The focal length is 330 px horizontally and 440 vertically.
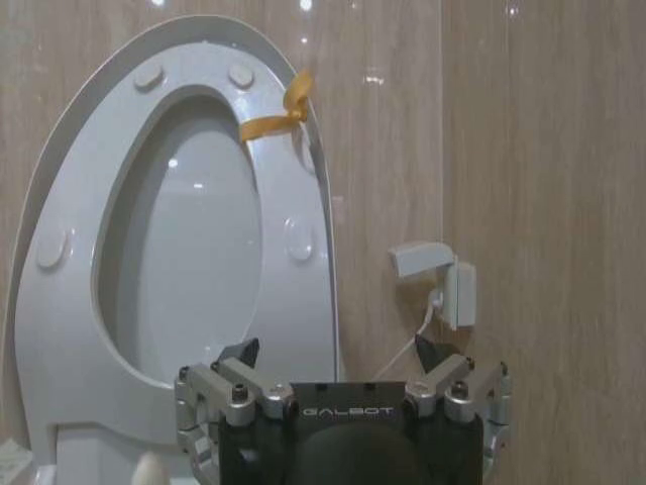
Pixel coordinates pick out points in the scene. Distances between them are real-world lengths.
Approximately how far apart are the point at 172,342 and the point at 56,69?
60.0 centimetres

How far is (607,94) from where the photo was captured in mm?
344

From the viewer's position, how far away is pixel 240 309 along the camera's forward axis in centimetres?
44.6

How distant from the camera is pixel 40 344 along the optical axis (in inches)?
14.59

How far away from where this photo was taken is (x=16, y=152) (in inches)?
26.77

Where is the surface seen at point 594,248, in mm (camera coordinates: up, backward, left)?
(-5, -351, -289)

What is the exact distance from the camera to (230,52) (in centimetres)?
47.5

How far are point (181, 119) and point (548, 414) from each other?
0.576 meters

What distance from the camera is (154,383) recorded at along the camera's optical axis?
0.381 m

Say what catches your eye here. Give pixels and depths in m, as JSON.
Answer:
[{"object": "raised seat", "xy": [302, 231], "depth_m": 0.397}]

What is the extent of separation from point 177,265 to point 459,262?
1.693 ft

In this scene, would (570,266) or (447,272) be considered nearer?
(570,266)

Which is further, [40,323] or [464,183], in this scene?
[464,183]

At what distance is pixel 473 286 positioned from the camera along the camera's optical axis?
2.034ft

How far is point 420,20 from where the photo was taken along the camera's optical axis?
0.750 meters

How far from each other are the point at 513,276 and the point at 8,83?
3.365 ft

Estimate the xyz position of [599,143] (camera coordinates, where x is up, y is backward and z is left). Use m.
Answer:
(0.079, -0.350, -0.293)

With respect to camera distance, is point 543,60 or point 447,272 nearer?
point 543,60
